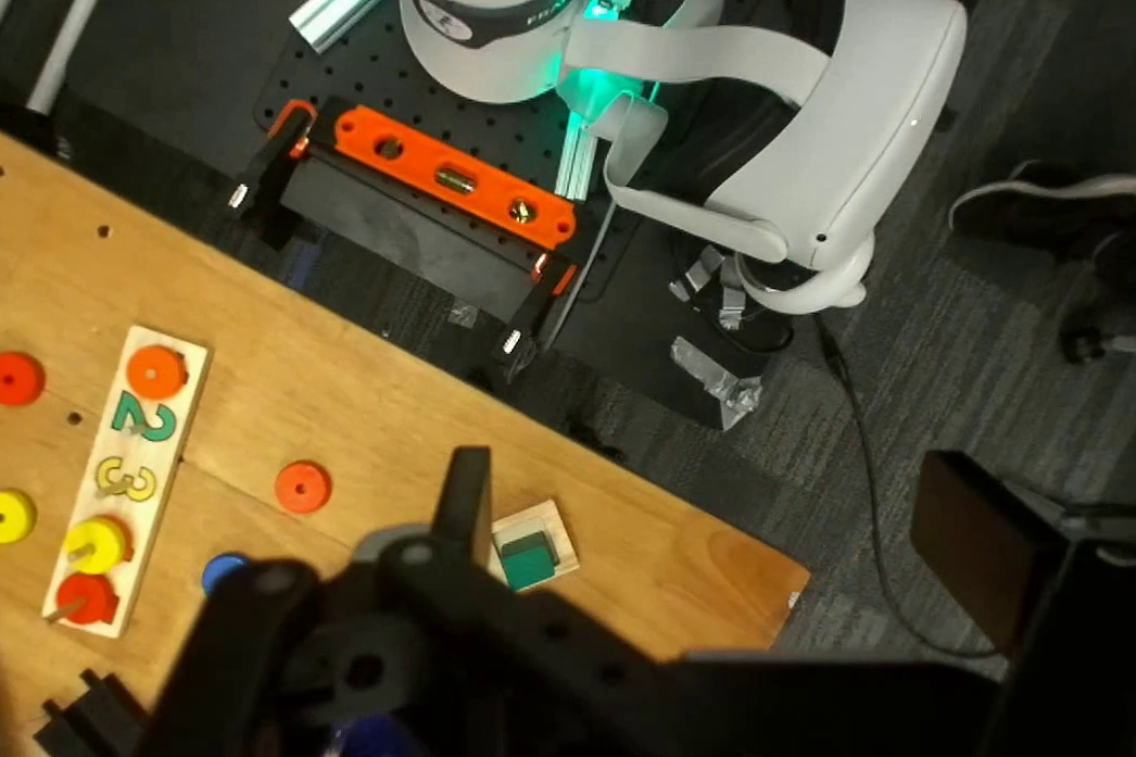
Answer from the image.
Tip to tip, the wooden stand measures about 21.0 centimetres.
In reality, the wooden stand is 5.7 centimetres wide.
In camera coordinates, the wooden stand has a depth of 54.6 centimetres.
